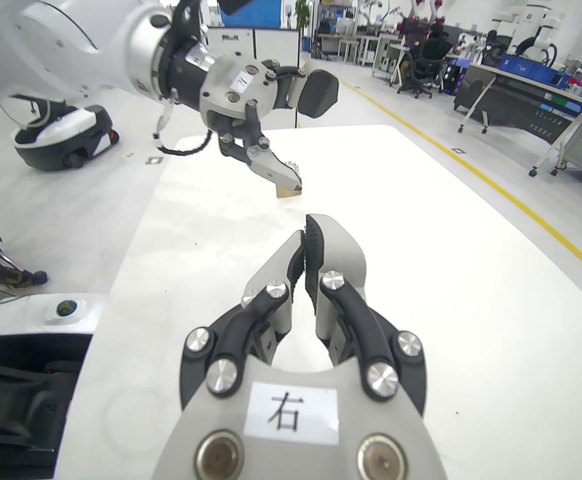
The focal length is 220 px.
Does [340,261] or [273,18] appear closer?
[340,261]

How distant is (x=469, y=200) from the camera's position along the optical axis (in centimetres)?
37.7

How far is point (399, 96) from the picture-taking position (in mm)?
4040

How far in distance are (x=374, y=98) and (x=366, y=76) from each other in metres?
2.082

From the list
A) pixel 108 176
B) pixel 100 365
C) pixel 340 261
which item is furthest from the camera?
pixel 108 176

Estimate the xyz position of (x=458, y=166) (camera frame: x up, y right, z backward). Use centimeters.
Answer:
(63.2, 166.7, -211.2)

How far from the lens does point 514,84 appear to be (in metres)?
2.237

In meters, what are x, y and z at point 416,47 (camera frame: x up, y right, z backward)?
(3.419, 2.326, -3.826)

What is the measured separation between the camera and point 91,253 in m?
1.104

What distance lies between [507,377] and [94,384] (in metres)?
0.394

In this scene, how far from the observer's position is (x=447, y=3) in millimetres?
4448

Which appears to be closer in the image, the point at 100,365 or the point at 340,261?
the point at 340,261

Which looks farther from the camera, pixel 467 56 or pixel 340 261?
pixel 467 56

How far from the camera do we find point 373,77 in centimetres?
519.4

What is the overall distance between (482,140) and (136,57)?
3.624 metres

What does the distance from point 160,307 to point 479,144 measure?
347.1cm

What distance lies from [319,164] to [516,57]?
3340mm

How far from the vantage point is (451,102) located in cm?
392.0

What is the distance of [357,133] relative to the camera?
576mm

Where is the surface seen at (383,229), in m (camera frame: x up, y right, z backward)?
(-0.001, 0.136, -0.324)

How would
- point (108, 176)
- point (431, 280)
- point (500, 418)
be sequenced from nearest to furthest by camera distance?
point (500, 418)
point (431, 280)
point (108, 176)

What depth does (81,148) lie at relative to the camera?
1696 millimetres

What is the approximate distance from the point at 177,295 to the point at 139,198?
1538 millimetres
